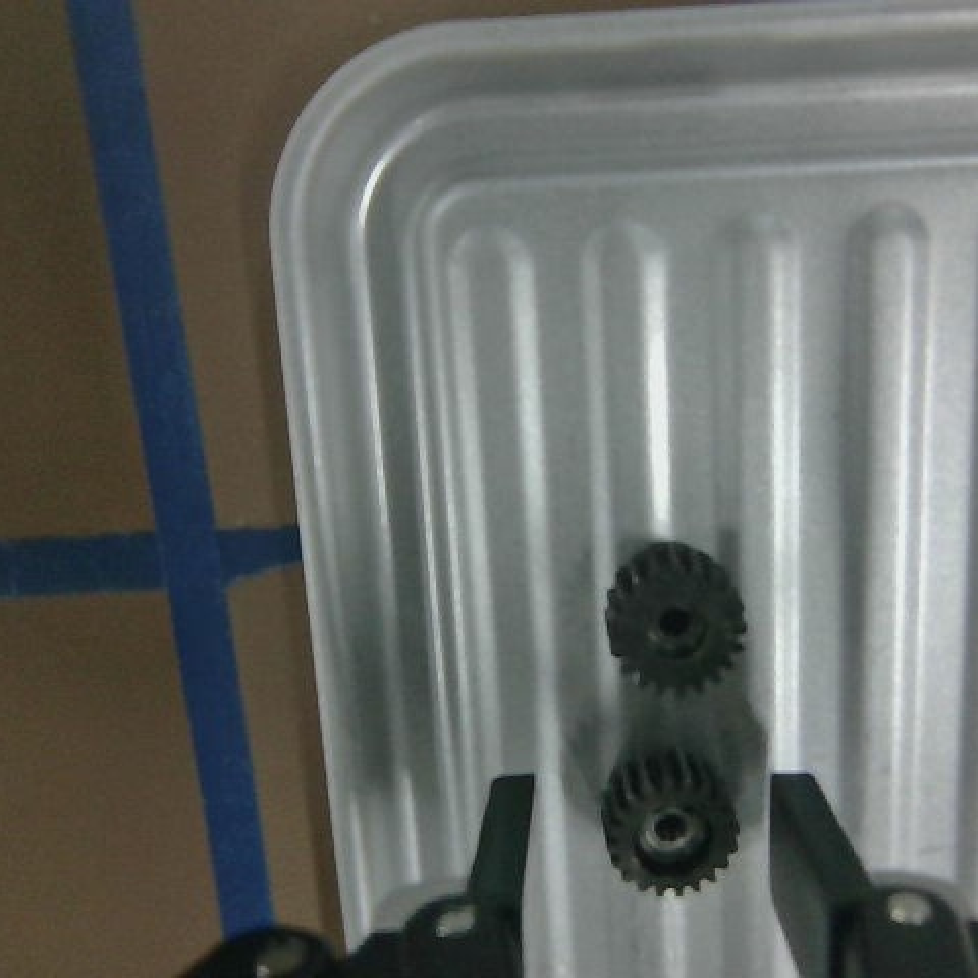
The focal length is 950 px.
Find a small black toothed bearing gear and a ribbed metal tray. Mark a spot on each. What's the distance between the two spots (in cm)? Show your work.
Small black toothed bearing gear: at (667, 809), depth ≈ 15.5 cm
Ribbed metal tray: at (838, 296), depth ≈ 14.5 cm
Offset across the image ≈ 8.6 cm
Depth offset = 15.5 − 14.5 = 1.0 cm
Total distance = √(offset across the image² + depth offset²) = √(8.6² + 1.0²) = 8.7 cm
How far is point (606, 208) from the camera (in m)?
0.144
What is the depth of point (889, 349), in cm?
14.7
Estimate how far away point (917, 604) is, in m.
0.155
